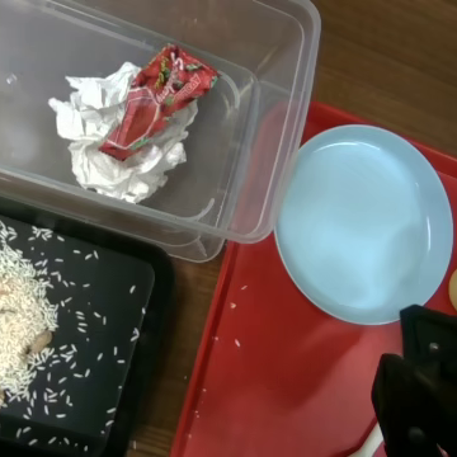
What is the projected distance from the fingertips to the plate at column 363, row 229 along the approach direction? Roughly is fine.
11 inches

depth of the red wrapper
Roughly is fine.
14 inches

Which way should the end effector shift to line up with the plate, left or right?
right

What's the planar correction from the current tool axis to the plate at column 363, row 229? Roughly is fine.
right: 7 inches; down: 4 inches

